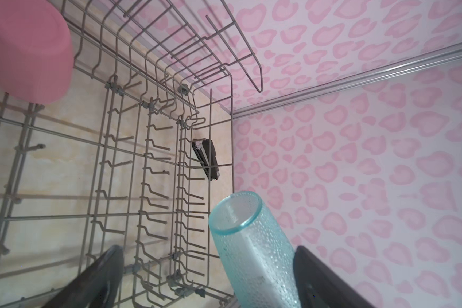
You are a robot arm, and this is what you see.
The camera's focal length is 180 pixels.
Lateral shift needed to align the end effector with the pink cup located at (26, 46)?
1) left by 16.2cm 2) right by 16.2cm

1) left by 16.2cm

Up or down in the image to point at the pink cup located at (26, 46)?
1) down 2) up

2) up

How far into the scene is the pink cup located at (26, 46), counting from the camera?
1) 7.8cm 2) 23.8cm 3) 16.4cm 4) 11.3cm

3) 16.4cm

Is the teal dimpled tumbler located at (250, 243) within a radius of 10cm around the gripper fingertips?
1) No 2) Yes

2) Yes

